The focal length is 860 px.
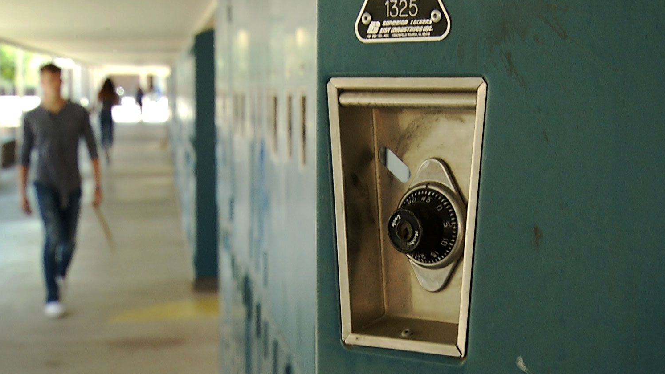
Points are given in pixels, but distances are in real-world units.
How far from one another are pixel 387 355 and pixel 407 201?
0.97ft

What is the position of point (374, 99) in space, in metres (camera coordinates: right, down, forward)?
(0.08, -0.16, 1.57)

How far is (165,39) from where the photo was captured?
13.2m

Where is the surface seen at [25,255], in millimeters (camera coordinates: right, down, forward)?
(-3331, 740, 9461)

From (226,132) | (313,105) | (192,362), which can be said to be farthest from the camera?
(192,362)

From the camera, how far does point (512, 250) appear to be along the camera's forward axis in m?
1.48

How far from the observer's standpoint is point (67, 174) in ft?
21.0

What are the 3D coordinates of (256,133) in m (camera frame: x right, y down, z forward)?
(-0.31, -0.22, 3.49)

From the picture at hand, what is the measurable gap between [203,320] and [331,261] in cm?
549

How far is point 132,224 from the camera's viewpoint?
39.0ft

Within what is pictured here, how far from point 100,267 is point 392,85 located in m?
7.84

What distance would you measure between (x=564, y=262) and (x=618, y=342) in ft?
0.52

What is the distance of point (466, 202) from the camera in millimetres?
1578

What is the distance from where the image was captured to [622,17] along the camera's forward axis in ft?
4.51

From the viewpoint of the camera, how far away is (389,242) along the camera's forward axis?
67.0 inches

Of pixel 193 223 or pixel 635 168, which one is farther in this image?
pixel 193 223

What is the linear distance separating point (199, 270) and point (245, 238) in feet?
14.3

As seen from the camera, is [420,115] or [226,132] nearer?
[420,115]

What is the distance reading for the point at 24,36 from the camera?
1294cm

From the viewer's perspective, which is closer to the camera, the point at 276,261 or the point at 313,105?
the point at 313,105

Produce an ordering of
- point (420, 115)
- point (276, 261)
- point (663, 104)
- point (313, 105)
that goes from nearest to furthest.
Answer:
point (663, 104)
point (420, 115)
point (313, 105)
point (276, 261)

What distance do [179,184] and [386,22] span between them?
12.4m

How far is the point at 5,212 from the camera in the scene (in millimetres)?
12574
